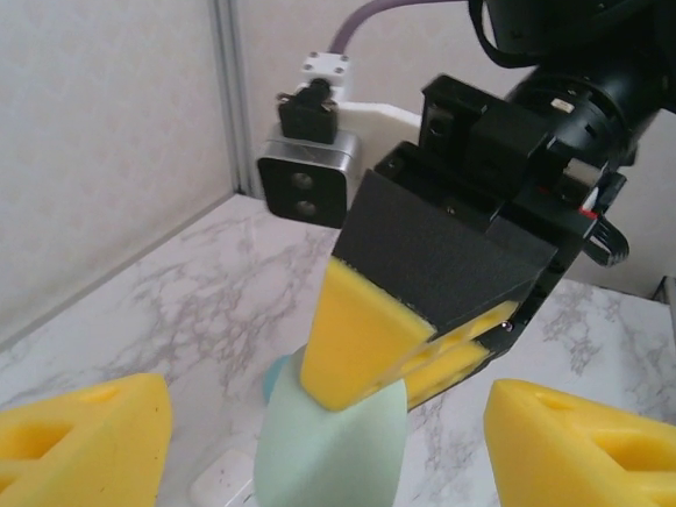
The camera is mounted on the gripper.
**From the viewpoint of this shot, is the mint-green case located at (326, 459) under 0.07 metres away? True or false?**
false

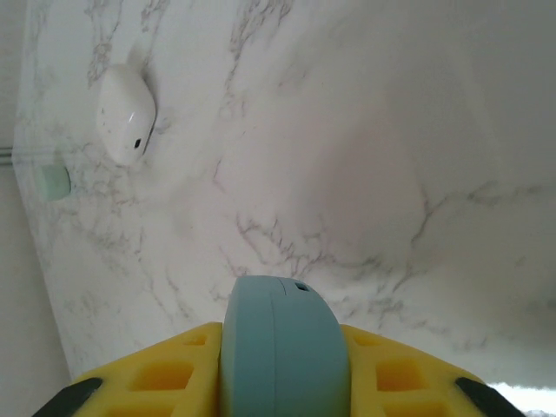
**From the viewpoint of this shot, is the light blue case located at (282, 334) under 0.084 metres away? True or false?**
true

